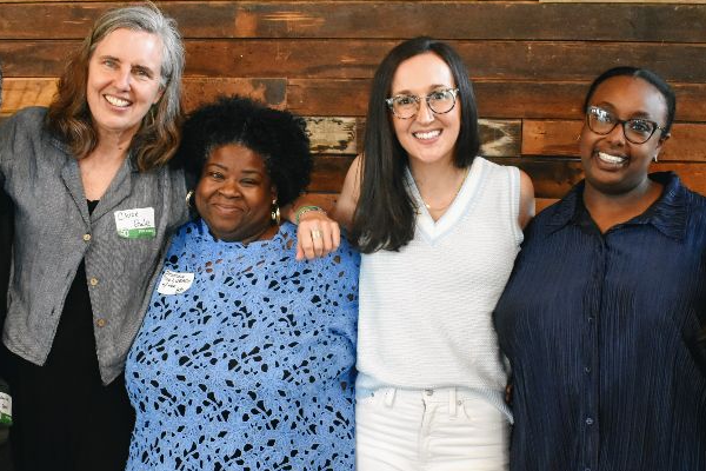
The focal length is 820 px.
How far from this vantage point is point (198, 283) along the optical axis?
6.75 feet

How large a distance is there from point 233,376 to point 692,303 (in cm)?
105

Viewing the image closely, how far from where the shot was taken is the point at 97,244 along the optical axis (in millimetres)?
2100

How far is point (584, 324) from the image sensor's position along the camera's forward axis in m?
1.86

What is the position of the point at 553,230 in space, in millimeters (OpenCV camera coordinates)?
(484, -10, 2006)

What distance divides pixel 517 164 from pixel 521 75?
0.89 ft

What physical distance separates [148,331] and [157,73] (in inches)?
27.4

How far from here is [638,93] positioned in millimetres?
1965

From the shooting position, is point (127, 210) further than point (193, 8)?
No

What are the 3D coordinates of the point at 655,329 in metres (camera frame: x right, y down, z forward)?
(0.67, 0.21, 1.82)

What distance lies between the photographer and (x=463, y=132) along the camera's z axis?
210 centimetres

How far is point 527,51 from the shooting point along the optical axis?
2602mm

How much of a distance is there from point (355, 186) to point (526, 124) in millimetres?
666

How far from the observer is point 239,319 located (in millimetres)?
1985

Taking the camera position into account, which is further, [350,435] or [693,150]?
[693,150]

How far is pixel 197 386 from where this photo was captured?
1943 millimetres

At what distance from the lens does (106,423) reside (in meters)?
2.12

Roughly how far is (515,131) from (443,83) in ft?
2.01

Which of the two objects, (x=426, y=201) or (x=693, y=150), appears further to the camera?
(x=693, y=150)

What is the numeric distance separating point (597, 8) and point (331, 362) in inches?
55.6

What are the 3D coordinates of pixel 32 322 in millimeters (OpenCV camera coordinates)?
(-821, 222, 2064)
